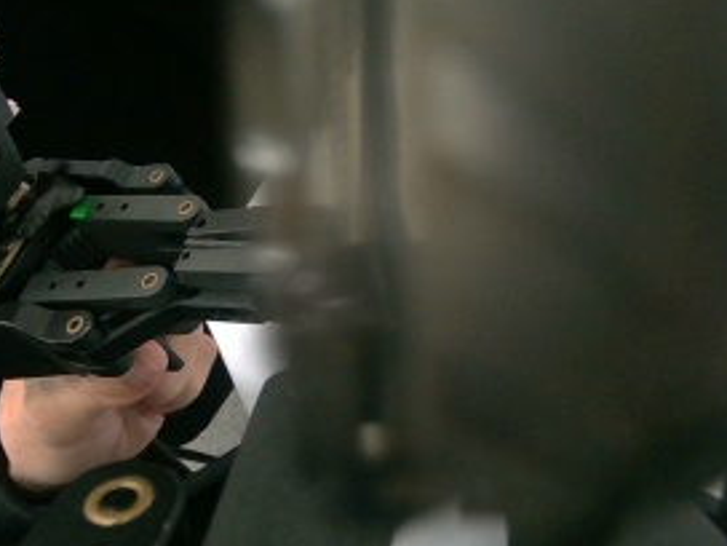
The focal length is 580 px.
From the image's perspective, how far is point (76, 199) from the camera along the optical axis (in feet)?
0.54

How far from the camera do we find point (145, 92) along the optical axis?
0.88 m

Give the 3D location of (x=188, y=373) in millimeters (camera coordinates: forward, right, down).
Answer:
(200, -61, 35)

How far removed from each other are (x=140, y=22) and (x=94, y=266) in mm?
819

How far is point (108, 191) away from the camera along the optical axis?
0.18 metres

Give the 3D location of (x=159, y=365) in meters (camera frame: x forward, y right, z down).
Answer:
(0.174, -0.062, 0.028)

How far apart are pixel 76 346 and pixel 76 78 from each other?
2.652ft

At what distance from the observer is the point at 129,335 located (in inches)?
5.69

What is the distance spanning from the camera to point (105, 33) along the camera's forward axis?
0.82 metres

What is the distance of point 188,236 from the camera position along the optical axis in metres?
0.16

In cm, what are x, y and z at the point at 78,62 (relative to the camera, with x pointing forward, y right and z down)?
(80.8, -40.8, -30.1)

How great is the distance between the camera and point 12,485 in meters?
0.21

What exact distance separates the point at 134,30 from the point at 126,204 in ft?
2.67

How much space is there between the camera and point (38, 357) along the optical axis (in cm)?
15.1

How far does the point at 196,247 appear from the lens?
158 mm
